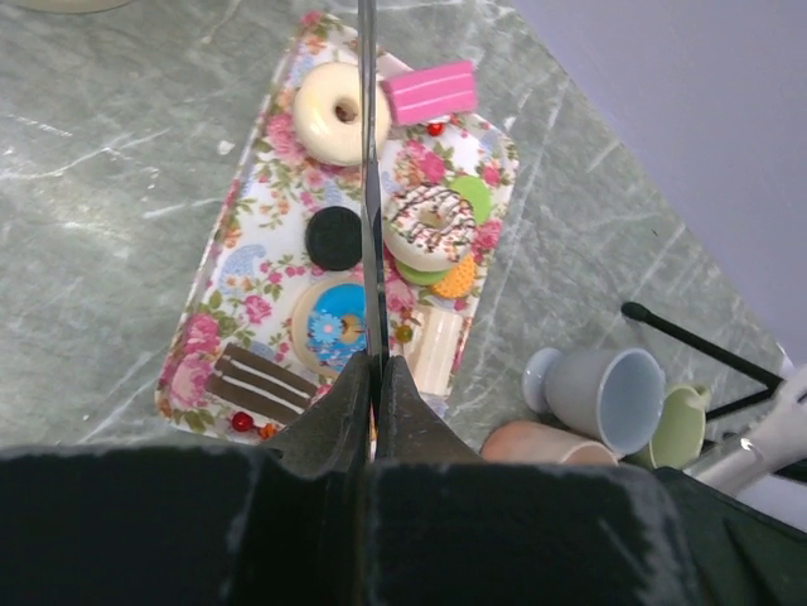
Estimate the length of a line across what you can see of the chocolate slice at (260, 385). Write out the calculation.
Physical span: about 3.2 cm
Opposite edges: (249, 409), (272, 363)
Apparent span = sqrt((272 - 249)^2 + (409 - 363)^2) = 51 px
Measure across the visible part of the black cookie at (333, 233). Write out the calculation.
Physical span: about 4.4 cm
Opposite edges: (333, 207), (333, 270)
Apparent span = 270 - 207 = 63 px
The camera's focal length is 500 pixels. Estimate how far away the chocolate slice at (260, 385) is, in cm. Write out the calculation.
Depth = focal length * physical span / apparent span = 500 * 3.2 / 51 = 31.4 cm
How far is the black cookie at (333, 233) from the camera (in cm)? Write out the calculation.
Depth = focal length * physical span / apparent span = 500 * 4.4 / 63 = 34.9 cm
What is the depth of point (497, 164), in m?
0.44
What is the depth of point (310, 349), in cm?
32.8
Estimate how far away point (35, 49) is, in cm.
27.4
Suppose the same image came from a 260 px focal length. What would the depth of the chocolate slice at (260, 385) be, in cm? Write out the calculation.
Depth = focal length * physical span / apparent span = 260 * 3.2 / 51 = 16.3 cm
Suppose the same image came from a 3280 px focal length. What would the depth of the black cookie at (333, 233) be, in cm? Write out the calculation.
Depth = focal length * physical span / apparent span = 3280 * 4.4 / 63 = 229.1 cm
